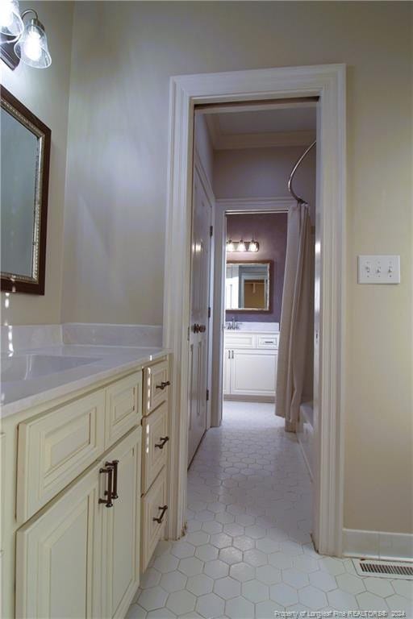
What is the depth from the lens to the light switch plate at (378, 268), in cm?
142.4
